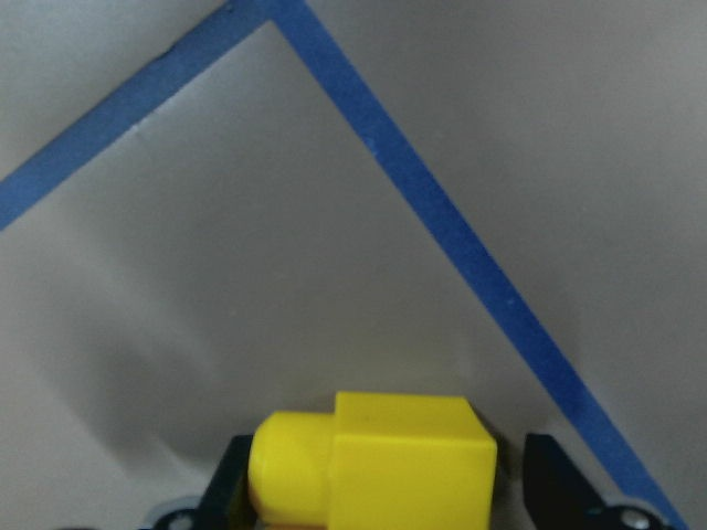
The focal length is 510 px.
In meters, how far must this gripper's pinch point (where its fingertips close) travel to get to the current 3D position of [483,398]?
0.033

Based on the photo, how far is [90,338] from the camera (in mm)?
143

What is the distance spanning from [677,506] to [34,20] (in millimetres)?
230

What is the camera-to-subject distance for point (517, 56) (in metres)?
0.140

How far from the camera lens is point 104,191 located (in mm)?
139

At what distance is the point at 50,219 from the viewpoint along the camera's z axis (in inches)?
5.46

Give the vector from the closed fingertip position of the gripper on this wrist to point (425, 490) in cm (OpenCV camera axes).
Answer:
(0.4, -0.5, -4.1)

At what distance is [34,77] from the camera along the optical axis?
0.135 metres

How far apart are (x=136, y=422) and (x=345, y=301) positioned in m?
0.069

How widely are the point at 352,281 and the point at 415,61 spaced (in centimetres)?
6.2

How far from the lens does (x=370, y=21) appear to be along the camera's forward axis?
0.137 metres

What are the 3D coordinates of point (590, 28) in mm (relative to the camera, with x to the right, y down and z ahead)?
(64, -66, 140)

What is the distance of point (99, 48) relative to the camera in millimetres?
135

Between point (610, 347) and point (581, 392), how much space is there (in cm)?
1.6

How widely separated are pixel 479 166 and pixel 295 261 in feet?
0.190

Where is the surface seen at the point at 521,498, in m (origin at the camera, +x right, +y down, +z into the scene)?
(0.050, 0.069, 0.153)

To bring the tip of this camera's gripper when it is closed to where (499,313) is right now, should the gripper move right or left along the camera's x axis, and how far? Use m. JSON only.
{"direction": "right", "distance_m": 0.029}

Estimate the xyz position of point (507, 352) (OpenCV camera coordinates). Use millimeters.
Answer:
(44, 25, 149)

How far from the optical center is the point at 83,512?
0.147 meters

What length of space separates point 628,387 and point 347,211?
0.320 feet

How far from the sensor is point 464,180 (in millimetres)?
143
